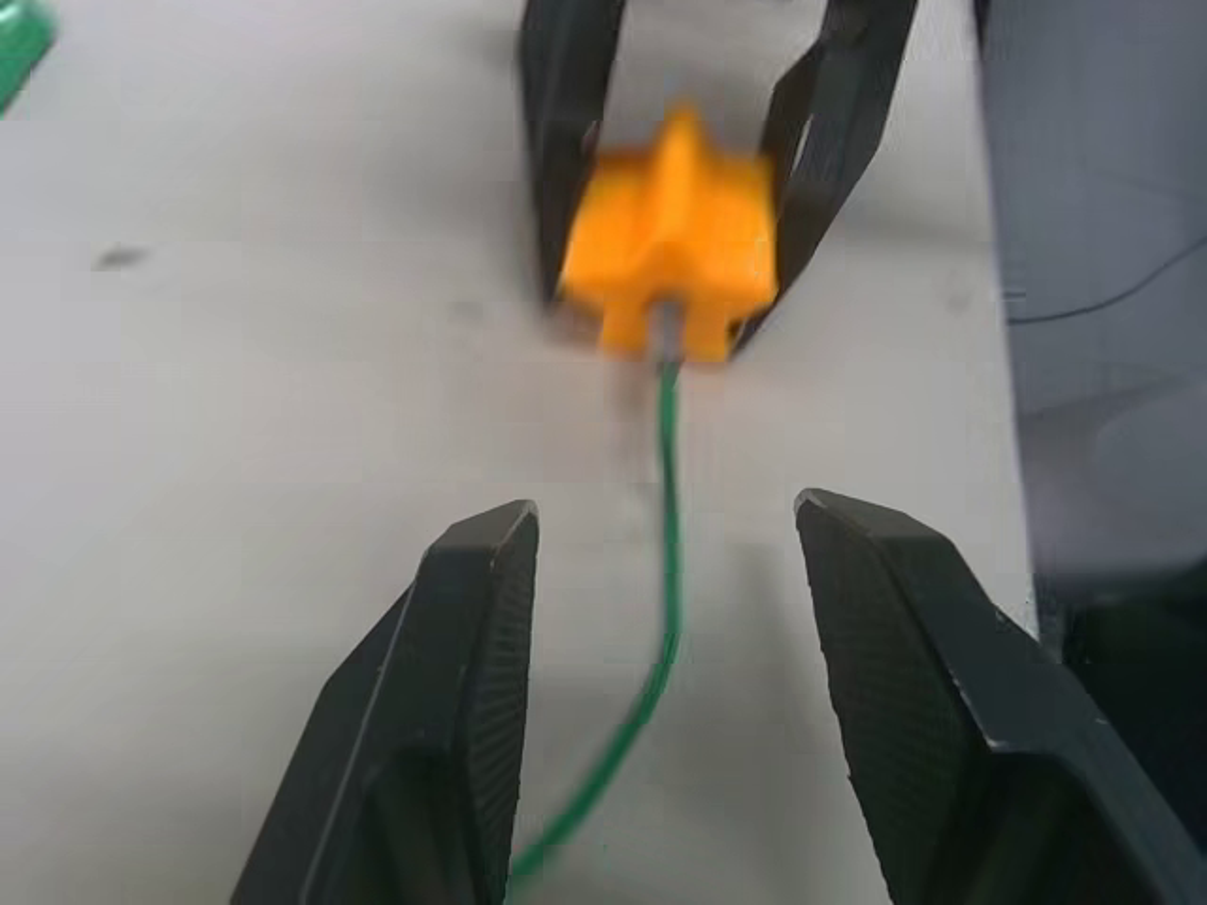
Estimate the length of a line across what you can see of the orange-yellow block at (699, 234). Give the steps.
Actual size ≈ 3.3 cm
Edge pixels: (573, 222), (774, 242)
Apparent size = √((774 - 573)² + (242 - 222)²) = 202 px
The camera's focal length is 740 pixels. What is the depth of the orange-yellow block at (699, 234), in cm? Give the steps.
Depth = focal length × actual size / apparent size = 740 × 3.3 / 202 = 12.1 cm
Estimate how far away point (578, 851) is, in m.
0.089
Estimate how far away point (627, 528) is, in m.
0.117
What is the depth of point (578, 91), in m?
0.120
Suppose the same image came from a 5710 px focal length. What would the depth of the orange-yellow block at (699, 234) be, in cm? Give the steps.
Depth = focal length × actual size / apparent size = 5710 × 3.3 / 202 = 93.3 cm
